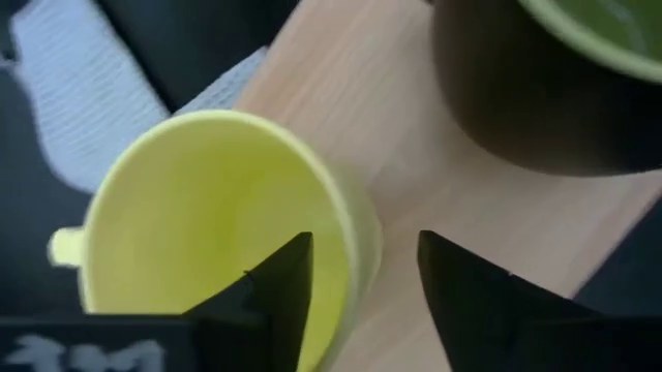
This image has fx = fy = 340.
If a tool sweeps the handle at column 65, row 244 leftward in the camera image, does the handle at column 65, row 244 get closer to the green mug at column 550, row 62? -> no
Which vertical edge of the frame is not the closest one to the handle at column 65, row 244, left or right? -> right
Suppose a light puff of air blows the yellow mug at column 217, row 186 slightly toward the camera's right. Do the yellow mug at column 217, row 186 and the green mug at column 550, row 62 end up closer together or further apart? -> closer together
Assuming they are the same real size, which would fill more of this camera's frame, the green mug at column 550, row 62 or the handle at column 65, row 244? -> the green mug
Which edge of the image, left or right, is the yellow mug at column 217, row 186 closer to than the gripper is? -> left
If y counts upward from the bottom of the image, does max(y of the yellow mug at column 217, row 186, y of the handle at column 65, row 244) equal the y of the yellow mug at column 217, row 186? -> yes
